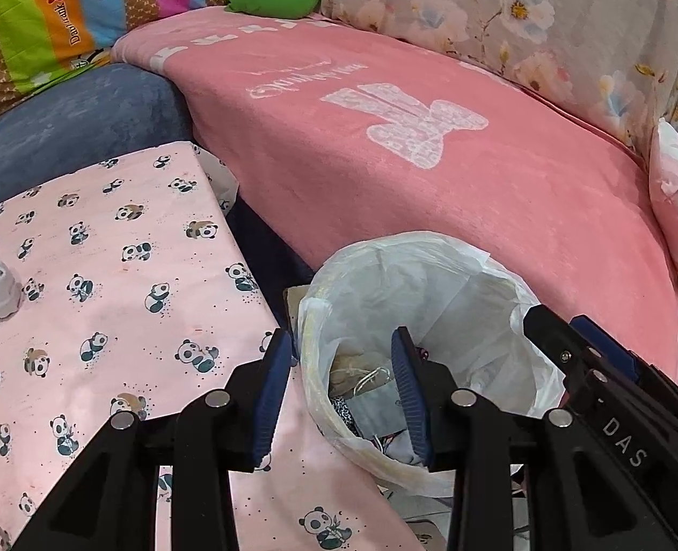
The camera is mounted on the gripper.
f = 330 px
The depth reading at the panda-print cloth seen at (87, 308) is 24.9 cm.
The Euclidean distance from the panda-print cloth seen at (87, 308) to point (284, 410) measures 21.1 cm.
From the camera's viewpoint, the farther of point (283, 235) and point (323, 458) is point (283, 235).
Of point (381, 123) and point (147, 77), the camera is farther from point (147, 77).
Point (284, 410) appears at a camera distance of 23.5 cm.
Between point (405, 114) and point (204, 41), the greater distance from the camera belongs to point (204, 41).
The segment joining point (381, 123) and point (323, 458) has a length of 42.1 cm.
